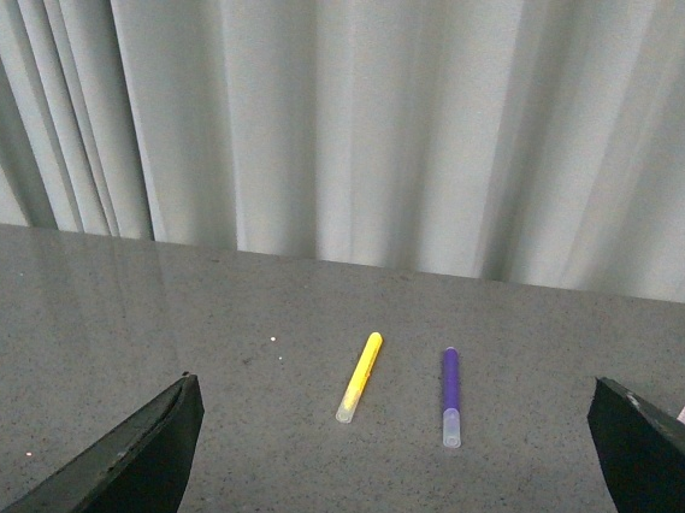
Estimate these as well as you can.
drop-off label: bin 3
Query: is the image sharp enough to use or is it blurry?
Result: Fairly sharp, usable
Query: Work out how far the gripper fingertips are from the yellow marker located at x=361, y=375. Reply in plain English.
Result: Distance from the claw tips to the yellow marker located at x=361, y=375 is estimated at 0.40 m.
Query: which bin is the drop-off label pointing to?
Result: Bin 3
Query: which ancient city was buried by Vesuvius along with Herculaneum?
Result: Pompeii
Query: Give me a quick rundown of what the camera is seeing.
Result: Two marker-like sticks, one yellow and one purple, lie apart on a speckled grey surface. A pale pleated curtain hangs behind, and dark gripper fingers show at the lower left and right. A bit of something pale pink is just visible at the right edge.
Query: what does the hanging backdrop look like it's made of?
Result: Fabric, like a curtain
